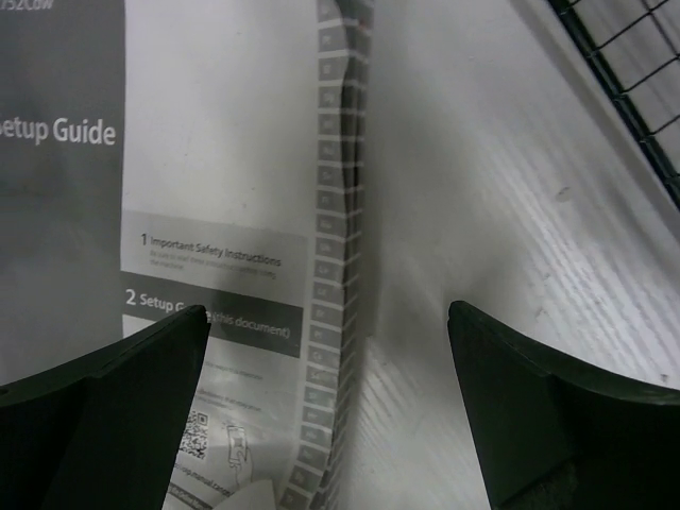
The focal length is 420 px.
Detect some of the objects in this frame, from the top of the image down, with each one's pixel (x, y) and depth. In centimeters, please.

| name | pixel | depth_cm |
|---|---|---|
| black wire basket | [631, 48] | 12.6 |
| setup guide booklet | [63, 62] | 17.0 |
| setup guide booklet | [242, 192] | 14.8 |

